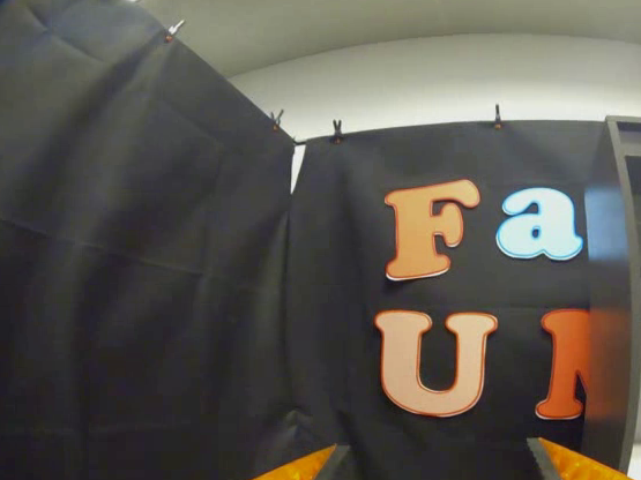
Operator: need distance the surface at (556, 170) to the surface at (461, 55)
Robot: 116.0 cm
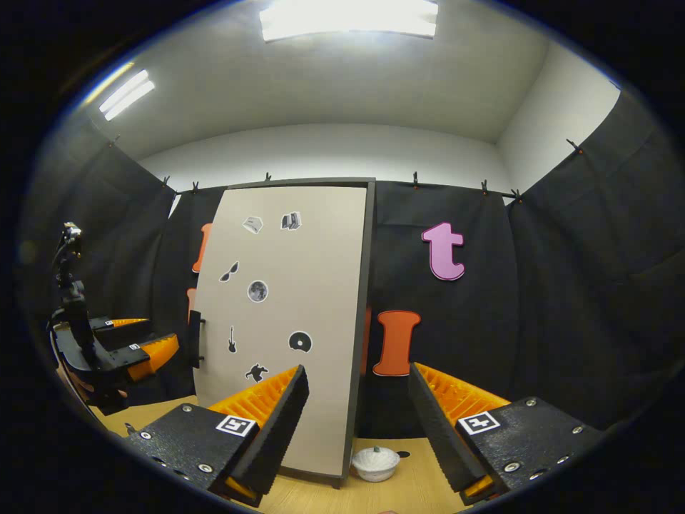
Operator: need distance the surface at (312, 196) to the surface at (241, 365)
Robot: 41.6 cm
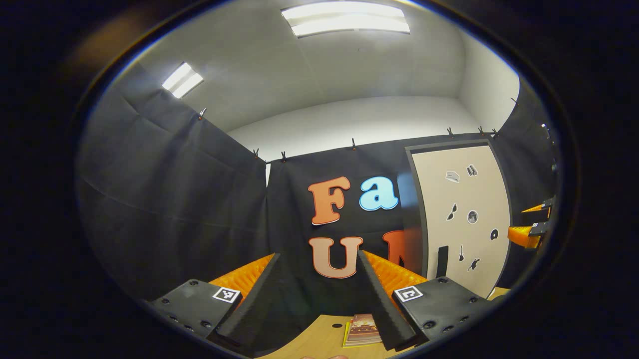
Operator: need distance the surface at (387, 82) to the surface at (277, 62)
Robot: 127.1 cm
